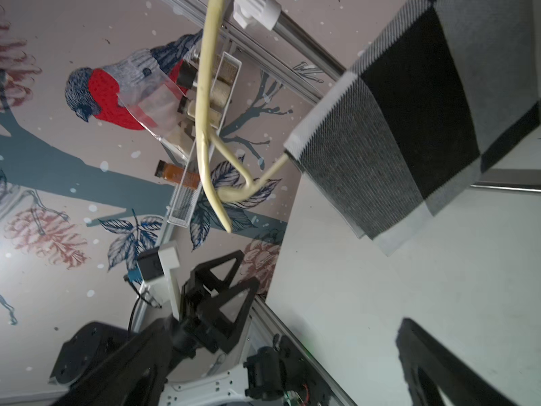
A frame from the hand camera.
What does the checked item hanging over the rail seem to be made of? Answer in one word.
Fabric

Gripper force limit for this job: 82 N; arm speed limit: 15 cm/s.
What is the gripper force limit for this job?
82 N

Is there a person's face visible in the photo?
No, there isn't.

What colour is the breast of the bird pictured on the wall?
The bird's breast is red.

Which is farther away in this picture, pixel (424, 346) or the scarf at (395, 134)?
scarf at (395, 134)

